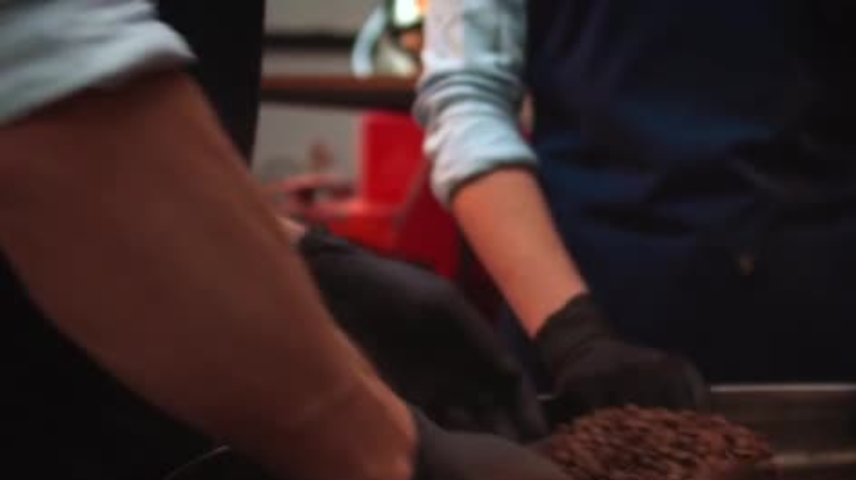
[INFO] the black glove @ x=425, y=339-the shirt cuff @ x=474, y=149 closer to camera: the black glove
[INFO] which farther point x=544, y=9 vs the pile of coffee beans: point x=544, y=9
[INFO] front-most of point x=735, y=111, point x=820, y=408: point x=820, y=408
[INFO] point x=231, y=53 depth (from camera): 5 feet
